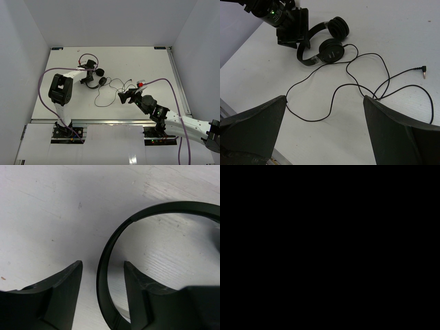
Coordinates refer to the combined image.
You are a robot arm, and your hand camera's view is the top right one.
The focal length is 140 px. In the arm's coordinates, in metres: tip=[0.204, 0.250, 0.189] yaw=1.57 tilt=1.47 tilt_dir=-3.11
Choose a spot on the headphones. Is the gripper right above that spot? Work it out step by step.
Headphones: at (330, 51)
Where the gripper would land: (354, 133)
Gap right in the picture ≈ -0.032 m
Gap up in the picture ≈ 0.200 m
Picture right, in the arm's axes = (cos(yaw), sin(yaw)) = (cos(1.57), sin(1.57)) = (0.001, 1.000)
Picture up, in the arm's axes = (-sin(yaw), cos(yaw)) = (-1.000, 0.001)
Move = gap right × picture right + gap up × picture up = -0.032 × (0.001, 1.000) + 0.200 × (-1.000, 0.001) = (-0.200, -0.032) m
Target = tip + move = (0.204, 0.250) + (-0.200, -0.032) = (0.004, 0.218) m
Distance to move = √((-0.200)² + (-0.032)²) = 0.203 m
Lined up (within 0.02 m)? 0.203 ≥ 0.02, so no
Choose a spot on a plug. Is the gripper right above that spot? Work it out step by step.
Plug: at (423, 68)
Where the gripper would land: (354, 133)
Gap right in the picture ≈ 0.167 m
Gap up in the picture ≈ 0.123 m
Picture right, in the arm's axes = (cos(yaw), sin(yaw)) = (cos(1.57), sin(1.57)) = (0.001, 1.000)
Picture up, in the arm's axes = (-sin(yaw), cos(yaw)) = (-1.000, 0.001)
Move = gap right × picture right + gap up × picture up = 0.167 × (0.001, 1.000) + 0.123 × (-1.000, 0.001) = (-0.123, 0.167) m
Target = tip + move = (0.204, 0.250) + (-0.123, 0.167) = (0.081, 0.417) m
Distance to move = √((-0.123)² + 0.167²) = 0.207 m
Lined up (within 0.02 m)? 0.207 ≥ 0.02, so no
